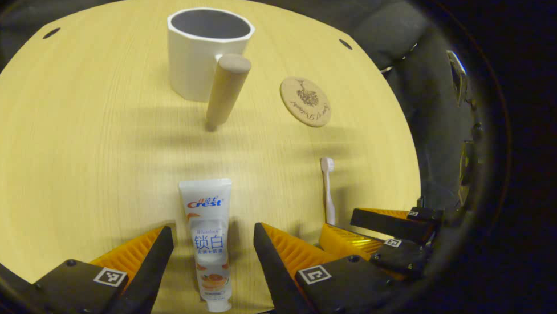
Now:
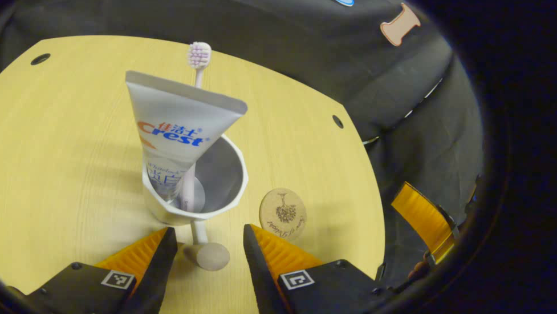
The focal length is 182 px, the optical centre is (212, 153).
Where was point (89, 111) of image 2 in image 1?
[112, 44]
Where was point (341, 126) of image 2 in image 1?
[350, 48]
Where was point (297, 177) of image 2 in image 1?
[315, 77]
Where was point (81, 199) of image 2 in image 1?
[112, 99]
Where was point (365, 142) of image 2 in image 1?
[380, 69]
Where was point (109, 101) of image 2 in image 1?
[129, 35]
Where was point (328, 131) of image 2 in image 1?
[337, 50]
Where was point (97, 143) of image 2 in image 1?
[124, 60]
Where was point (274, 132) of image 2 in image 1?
[284, 44]
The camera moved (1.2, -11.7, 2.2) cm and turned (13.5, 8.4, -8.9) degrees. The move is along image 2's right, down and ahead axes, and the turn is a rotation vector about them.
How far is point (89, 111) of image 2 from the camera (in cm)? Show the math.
Same point in image 1: (112, 44)
Lens distortion: too large to triangulate
Depth by eye ≈ 23.8 cm
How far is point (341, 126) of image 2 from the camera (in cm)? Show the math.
Same point in image 1: (350, 48)
Lens distortion: too large to triangulate
Depth by eye ≈ 51.3 cm
